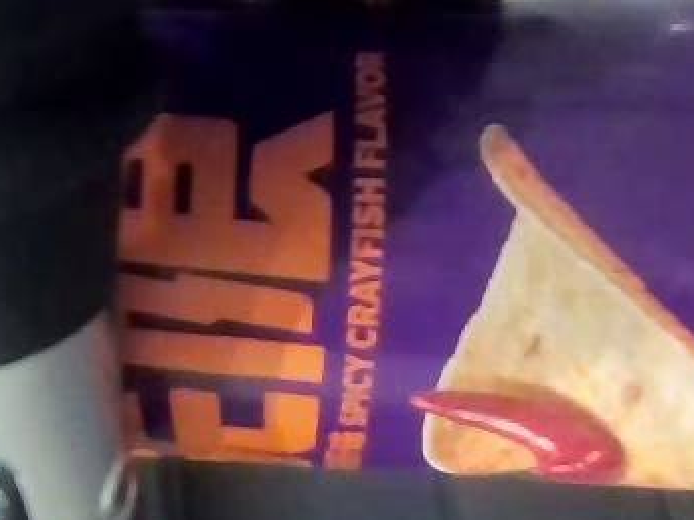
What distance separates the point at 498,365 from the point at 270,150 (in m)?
0.041

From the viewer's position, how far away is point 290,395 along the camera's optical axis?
0.080m

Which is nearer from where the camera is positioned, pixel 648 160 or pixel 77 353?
pixel 77 353

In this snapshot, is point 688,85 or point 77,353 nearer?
point 77,353

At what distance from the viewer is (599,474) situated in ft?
0.307

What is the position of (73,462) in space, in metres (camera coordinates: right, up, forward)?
(-0.031, -0.024, 0.068)

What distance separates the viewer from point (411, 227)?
0.080 meters

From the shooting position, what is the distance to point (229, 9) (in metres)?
0.080

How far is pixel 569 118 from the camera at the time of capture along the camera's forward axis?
8.3cm

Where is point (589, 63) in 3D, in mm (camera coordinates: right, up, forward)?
(30, 25, 84)

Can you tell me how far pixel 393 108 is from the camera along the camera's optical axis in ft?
0.258

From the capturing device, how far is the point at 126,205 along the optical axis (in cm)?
7.3

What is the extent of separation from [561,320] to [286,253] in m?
0.036

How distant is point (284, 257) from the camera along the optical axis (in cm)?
7.5

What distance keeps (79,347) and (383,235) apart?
3.9 cm

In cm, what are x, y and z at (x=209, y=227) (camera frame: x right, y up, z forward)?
(-1.7, 0.4, 7.4)

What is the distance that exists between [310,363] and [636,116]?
1.99 inches

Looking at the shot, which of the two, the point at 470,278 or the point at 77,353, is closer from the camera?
the point at 77,353

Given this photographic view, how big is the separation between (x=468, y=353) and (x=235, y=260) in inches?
1.29

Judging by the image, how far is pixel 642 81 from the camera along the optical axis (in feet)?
0.278
